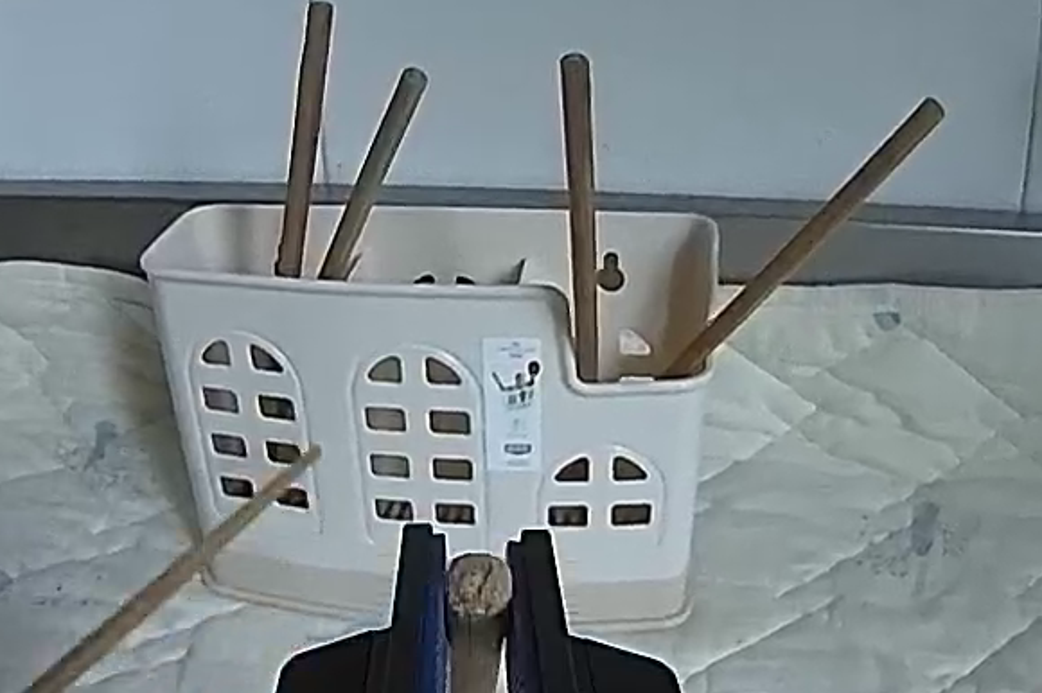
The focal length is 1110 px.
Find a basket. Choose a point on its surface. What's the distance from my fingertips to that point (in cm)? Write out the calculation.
Where the fingertips would meet: at (469, 589), depth ≈ 12.9 cm
Basket: at (428, 388), depth ≈ 36.4 cm
Forward = object depth − fingertip depth = 36.4 − 12.9 = 23.5 cm
Right of the fingertips ≈ -1.2 cm
Down from the fingertips ≈ -0.2 cm
Straight-line distance = √(forward² + right² + down²) = √(23.5² + (-1.2)² + (-0.2)²) = 23.5 cm
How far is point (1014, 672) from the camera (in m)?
0.353
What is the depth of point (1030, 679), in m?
0.347
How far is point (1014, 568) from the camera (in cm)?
40.6
